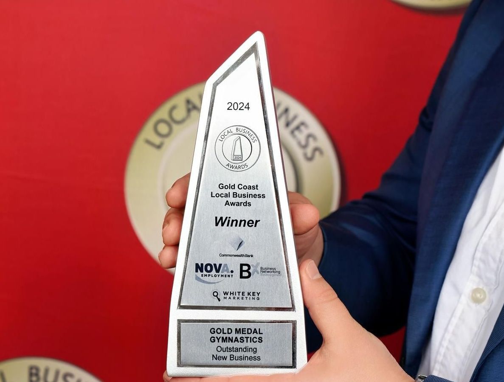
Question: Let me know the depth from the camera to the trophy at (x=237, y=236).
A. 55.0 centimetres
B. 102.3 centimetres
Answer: A

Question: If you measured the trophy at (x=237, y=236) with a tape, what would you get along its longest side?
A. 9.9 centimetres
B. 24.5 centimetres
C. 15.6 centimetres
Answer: B

